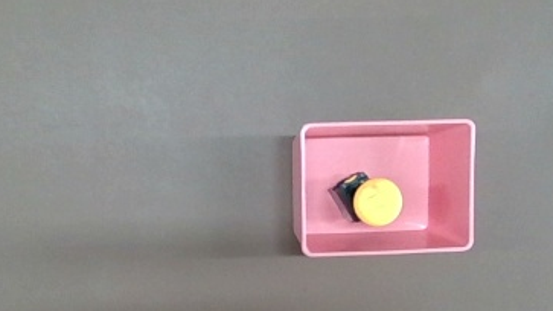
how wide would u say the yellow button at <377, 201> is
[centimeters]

3.8 cm

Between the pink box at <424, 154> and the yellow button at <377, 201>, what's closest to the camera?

the yellow button

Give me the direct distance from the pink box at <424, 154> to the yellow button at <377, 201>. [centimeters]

11.6 cm

